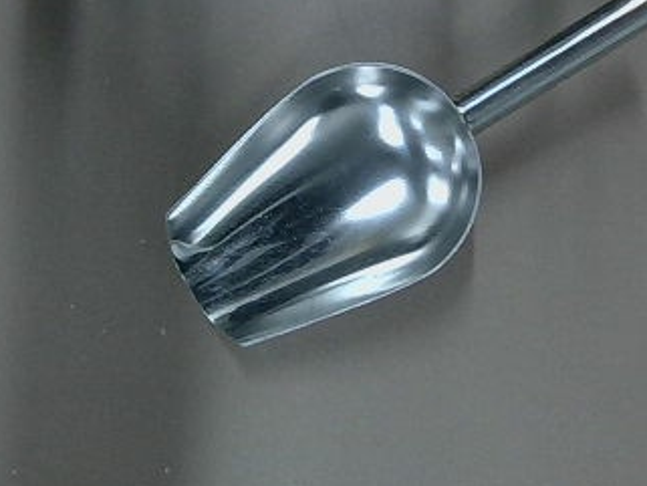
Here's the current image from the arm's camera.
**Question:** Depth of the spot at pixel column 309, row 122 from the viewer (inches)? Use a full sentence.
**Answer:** The depth of the spot at pixel column 309, row 122 is 15.9 in.

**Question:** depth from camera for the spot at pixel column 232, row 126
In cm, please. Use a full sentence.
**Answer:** In this image, the depth of the spot at pixel column 232, row 126 is roughly 43.7 cm.

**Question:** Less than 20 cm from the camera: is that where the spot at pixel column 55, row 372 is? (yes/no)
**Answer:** No.

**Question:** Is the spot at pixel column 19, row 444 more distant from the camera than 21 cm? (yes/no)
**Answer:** Yes.

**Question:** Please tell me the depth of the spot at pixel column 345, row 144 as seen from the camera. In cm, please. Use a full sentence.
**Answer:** Relative to the camera, the spot at pixel column 345, row 144 sits at a depth of 40.6 cm.

